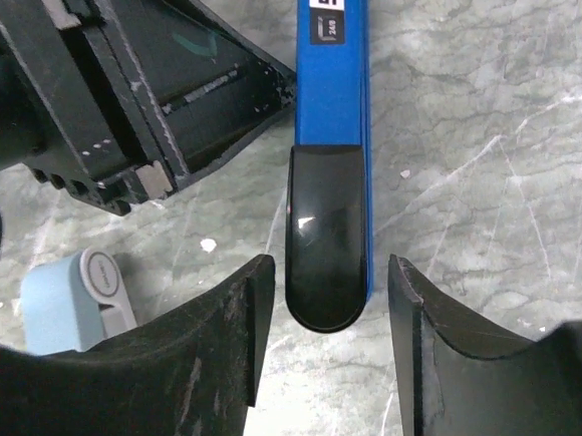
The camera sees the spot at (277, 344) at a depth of 206 mm.
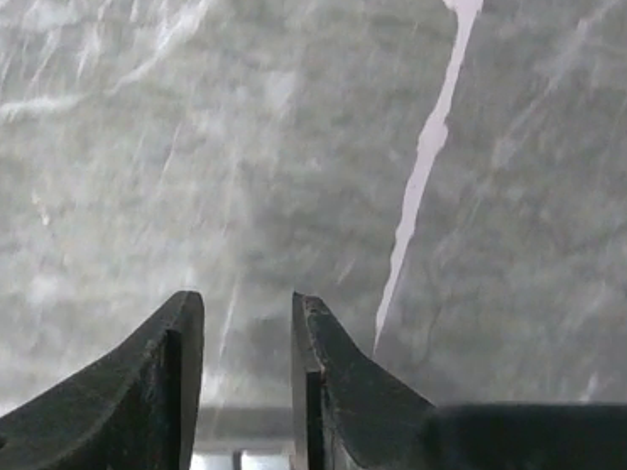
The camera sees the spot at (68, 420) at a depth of 83 mm.
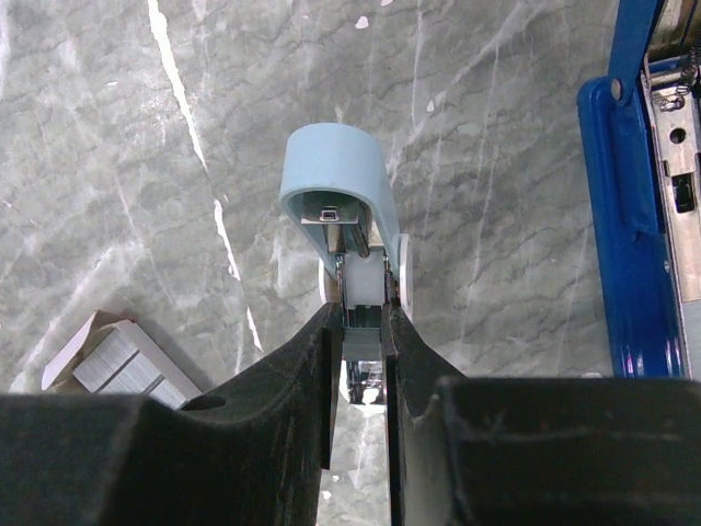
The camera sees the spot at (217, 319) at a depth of 187 mm.
